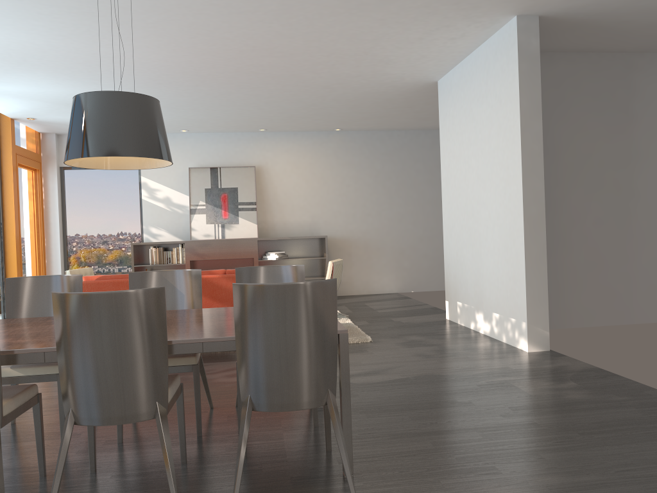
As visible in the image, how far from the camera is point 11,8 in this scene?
4720 millimetres

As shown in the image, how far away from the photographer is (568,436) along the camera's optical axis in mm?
3159

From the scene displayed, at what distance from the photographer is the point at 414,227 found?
1108 cm

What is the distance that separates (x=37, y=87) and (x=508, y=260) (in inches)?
236

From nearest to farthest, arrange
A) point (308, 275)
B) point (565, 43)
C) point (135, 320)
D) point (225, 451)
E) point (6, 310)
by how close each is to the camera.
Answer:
point (135, 320) < point (225, 451) < point (6, 310) < point (565, 43) < point (308, 275)

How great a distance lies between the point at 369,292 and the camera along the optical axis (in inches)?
432

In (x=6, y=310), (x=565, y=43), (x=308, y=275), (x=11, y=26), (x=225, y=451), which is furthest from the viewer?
(x=308, y=275)

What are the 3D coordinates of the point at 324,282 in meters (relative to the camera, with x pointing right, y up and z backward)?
(-0.02, -0.18, -2.53)

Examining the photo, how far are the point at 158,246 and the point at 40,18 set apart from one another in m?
5.71

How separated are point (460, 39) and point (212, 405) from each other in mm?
4376

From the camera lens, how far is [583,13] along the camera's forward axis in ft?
17.5

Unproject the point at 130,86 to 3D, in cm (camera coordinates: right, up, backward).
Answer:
(-252, 197, -724)

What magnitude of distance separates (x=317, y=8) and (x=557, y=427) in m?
3.81

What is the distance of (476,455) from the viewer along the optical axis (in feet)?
9.64

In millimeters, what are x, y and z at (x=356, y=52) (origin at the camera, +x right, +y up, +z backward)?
(305, 2061, -6222)

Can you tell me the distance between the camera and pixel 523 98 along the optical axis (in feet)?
17.4

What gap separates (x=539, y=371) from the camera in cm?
459

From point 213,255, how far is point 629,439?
25.5 ft

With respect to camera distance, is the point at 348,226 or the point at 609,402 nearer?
the point at 609,402

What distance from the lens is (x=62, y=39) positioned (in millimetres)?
5484

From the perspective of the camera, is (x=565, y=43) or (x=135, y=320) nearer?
(x=135, y=320)

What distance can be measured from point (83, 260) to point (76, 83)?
4241 millimetres
